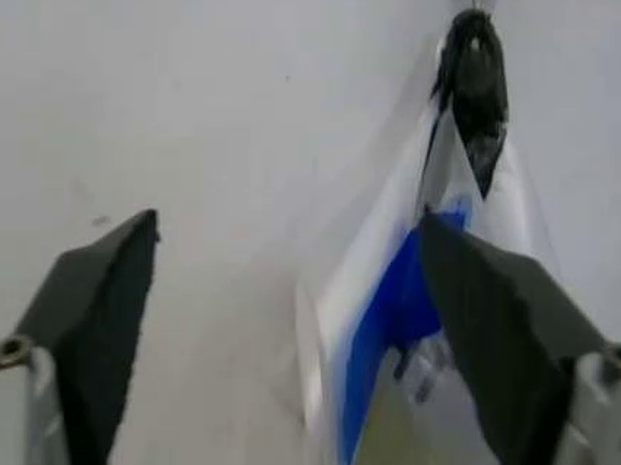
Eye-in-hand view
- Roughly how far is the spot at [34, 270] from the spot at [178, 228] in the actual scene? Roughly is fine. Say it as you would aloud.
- One hundred two millimetres.
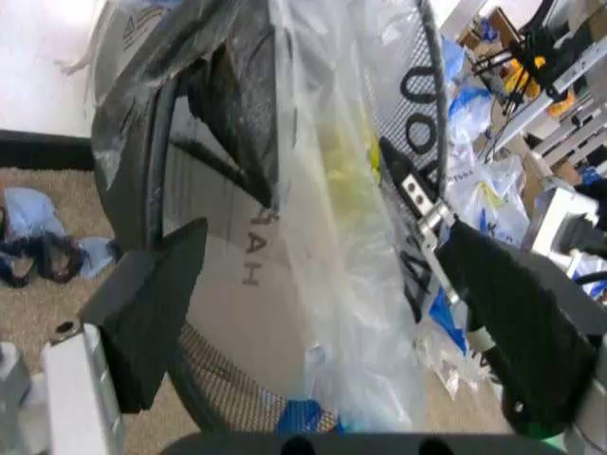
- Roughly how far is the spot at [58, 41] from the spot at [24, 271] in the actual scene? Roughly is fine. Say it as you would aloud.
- Two hundred fifteen millimetres.
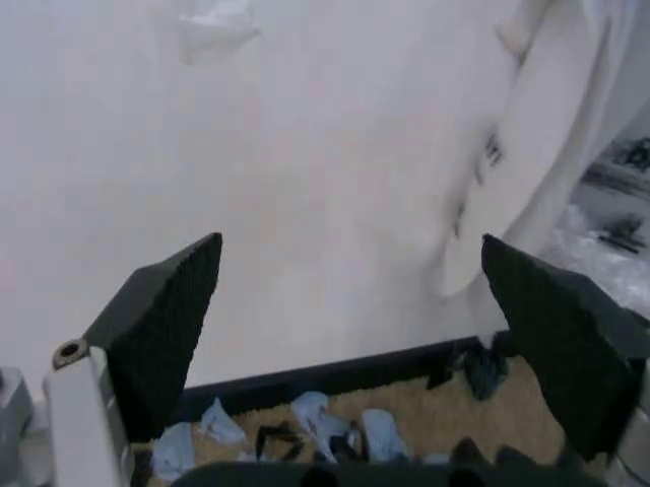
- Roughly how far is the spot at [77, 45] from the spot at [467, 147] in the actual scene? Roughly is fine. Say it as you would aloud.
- Three hundred fifty-one millimetres.
